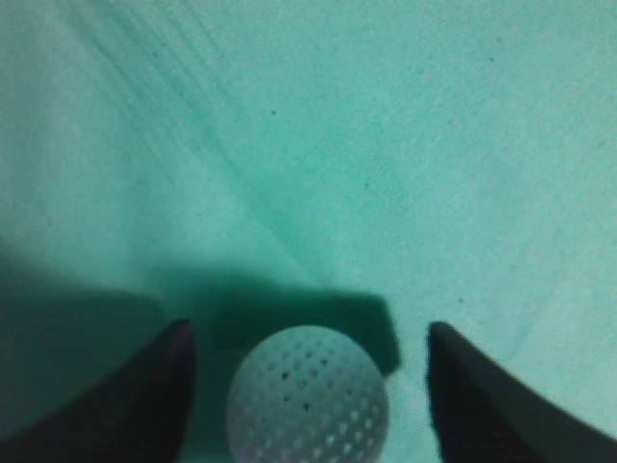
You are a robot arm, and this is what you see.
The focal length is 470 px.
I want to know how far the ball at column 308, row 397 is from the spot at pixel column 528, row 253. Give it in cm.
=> roughly 8.5cm
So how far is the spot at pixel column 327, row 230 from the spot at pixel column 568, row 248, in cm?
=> roughly 7.6cm
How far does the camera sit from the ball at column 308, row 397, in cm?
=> roughly 11.5cm
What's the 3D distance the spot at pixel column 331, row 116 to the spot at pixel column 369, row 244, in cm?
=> roughly 4.3cm
